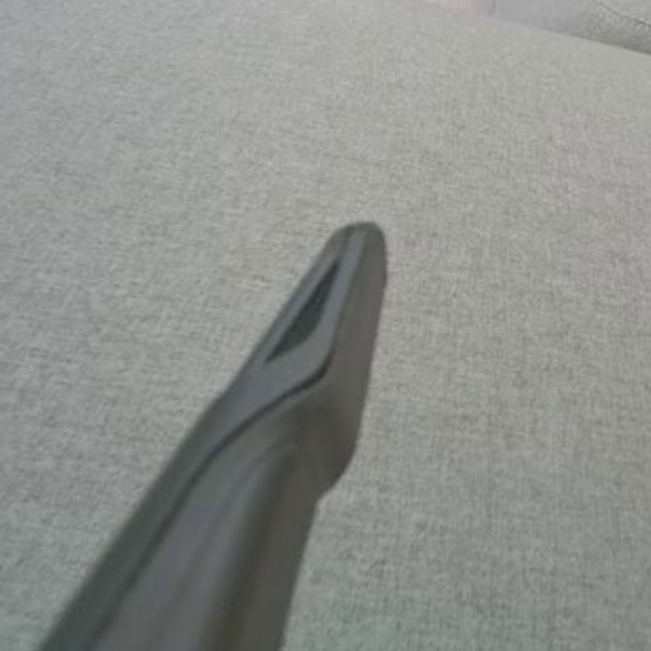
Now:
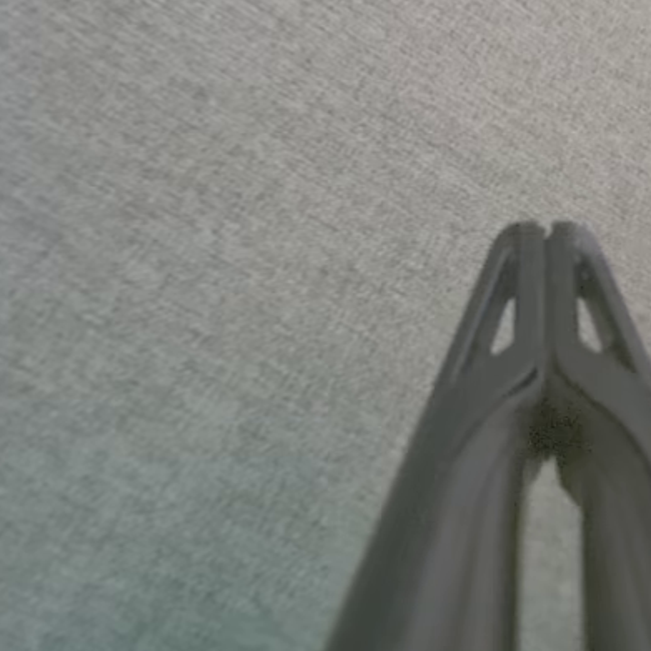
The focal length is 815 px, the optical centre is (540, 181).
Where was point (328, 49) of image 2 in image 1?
[72, 396]
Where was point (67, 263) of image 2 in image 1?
out of view
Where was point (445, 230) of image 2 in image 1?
hidden
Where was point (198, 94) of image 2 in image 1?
out of view
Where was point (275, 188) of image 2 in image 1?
[34, 546]
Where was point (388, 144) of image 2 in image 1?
[141, 460]
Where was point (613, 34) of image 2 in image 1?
hidden
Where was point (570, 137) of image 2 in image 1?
hidden
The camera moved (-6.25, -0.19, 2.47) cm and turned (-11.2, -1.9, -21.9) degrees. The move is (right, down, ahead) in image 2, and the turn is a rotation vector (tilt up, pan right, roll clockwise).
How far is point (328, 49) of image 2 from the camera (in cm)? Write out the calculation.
Match in image 1: (72, 396)
Lens distortion: too large to triangulate
Estimated depth ≈ 16.8 cm
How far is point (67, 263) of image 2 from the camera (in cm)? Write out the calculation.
Match in image 1: out of view, so can't triangulate
Estimated depth ≈ 12.4 cm
